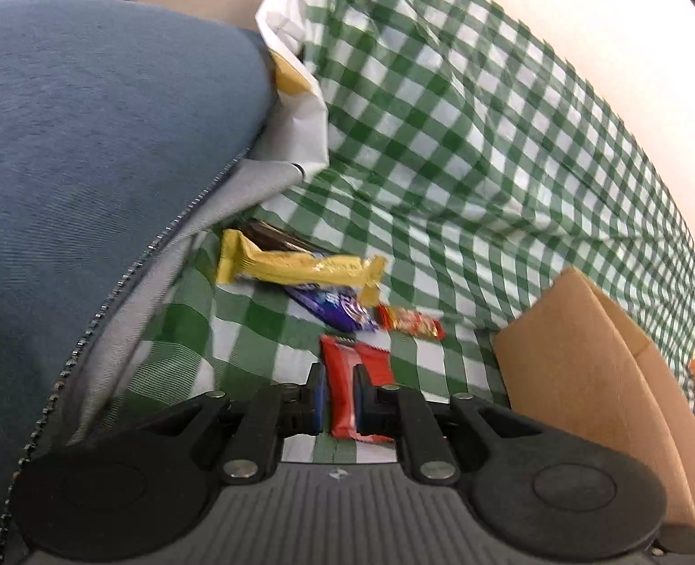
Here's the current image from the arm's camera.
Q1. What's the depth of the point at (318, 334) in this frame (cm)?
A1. 24.2 centimetres

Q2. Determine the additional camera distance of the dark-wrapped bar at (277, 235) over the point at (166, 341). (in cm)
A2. 11.3 centimetres

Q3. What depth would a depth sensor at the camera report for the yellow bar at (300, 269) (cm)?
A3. 23.0 centimetres

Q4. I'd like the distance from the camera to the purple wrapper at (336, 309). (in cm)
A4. 24.9 centimetres

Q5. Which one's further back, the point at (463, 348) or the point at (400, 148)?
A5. the point at (400, 148)

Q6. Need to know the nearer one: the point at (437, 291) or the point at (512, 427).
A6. the point at (512, 427)

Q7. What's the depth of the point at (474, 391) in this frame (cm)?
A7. 29.0 centimetres

